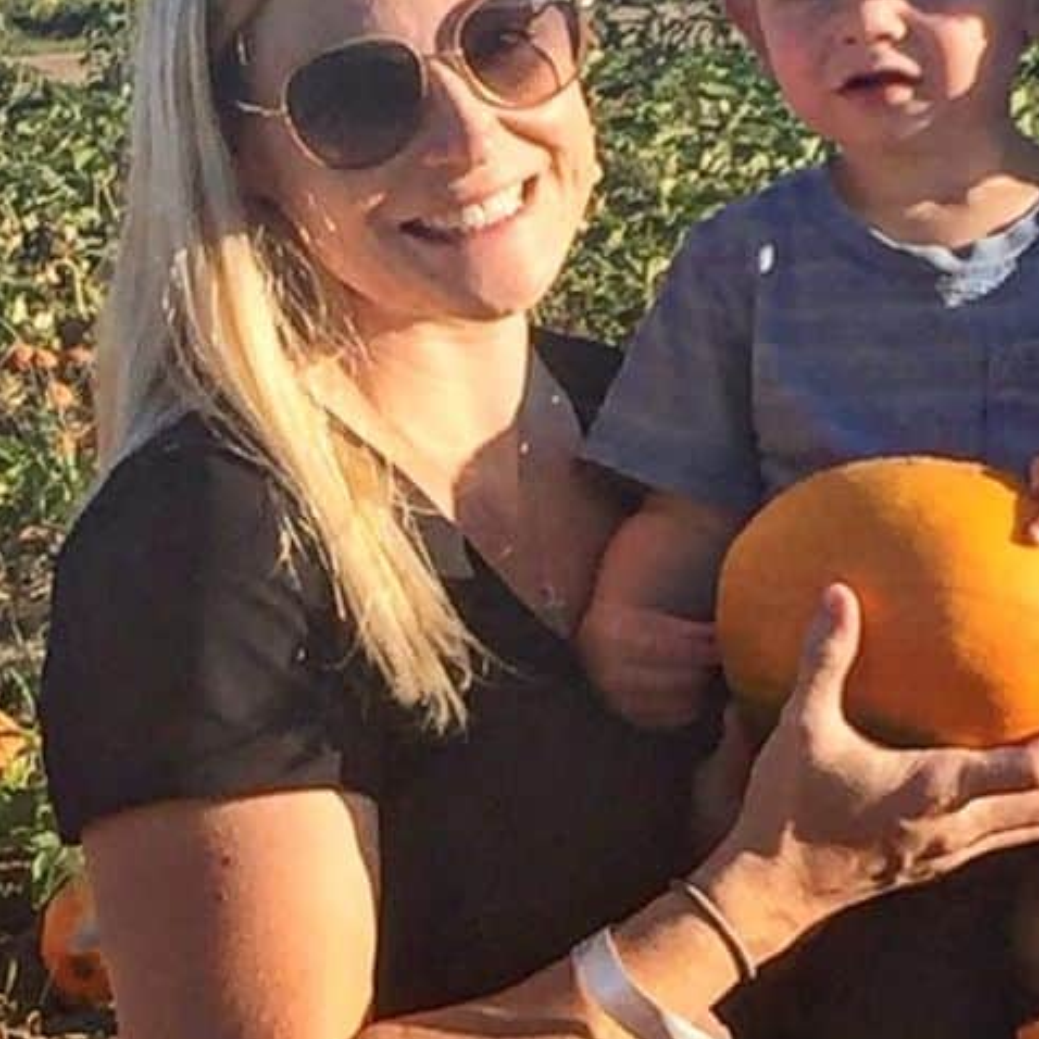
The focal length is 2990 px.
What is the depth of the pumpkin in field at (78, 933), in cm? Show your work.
Edge pixels: (70, 877), (98, 1008)
True size ≈ 25.7 cm
Size in pixels = sqrt((98 - 70)^2 + (1008 - 877)^2) = 134 px
Distance from the camera = focal length * true size / size in pixels = 2990 * 25.7 / 134 = 573.5 cm
